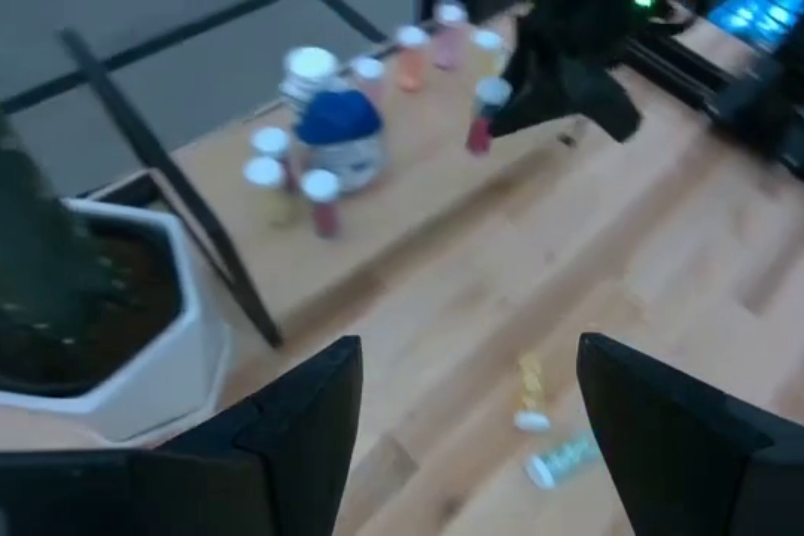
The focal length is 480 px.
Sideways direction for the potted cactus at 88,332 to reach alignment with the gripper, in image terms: right.
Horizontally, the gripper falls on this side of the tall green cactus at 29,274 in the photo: right
